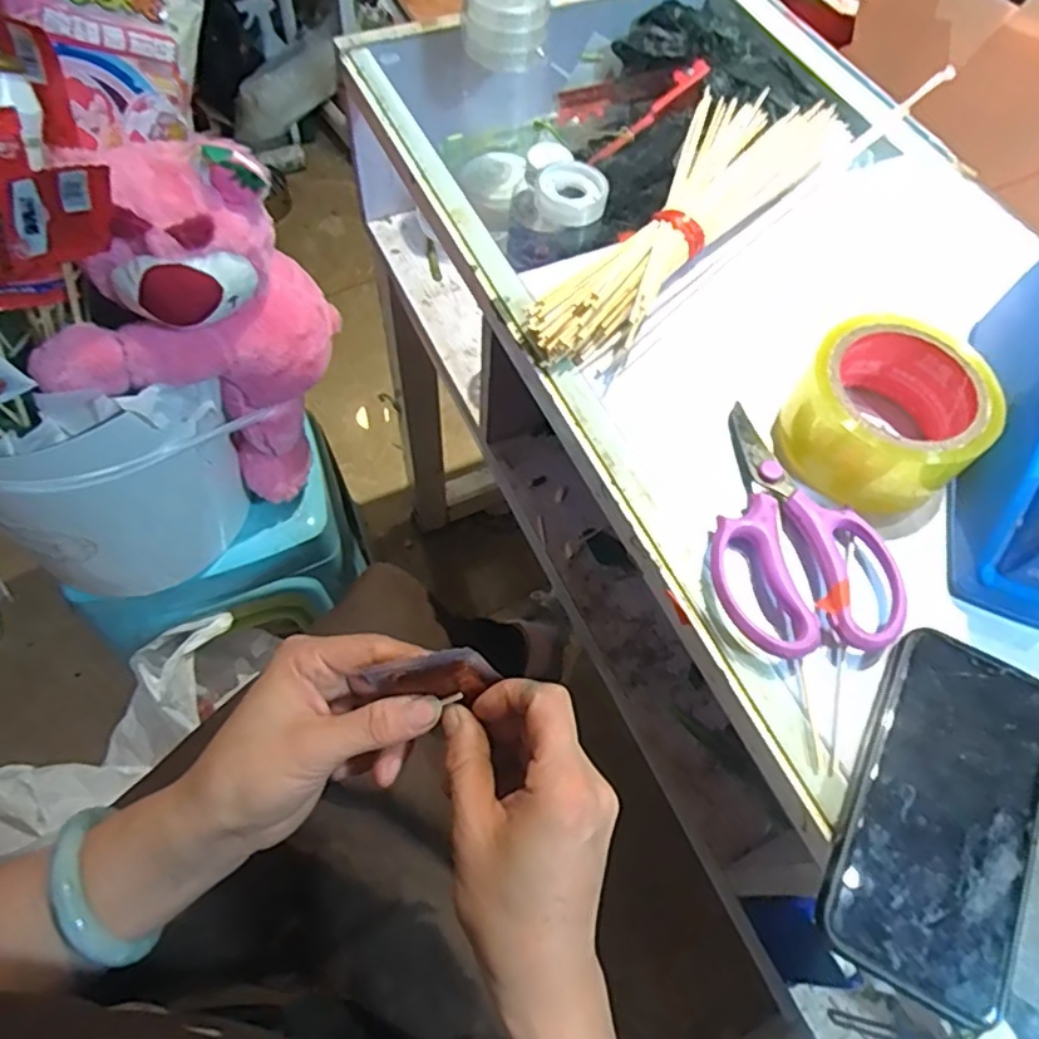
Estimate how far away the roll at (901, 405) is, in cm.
40.6
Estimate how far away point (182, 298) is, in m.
0.52
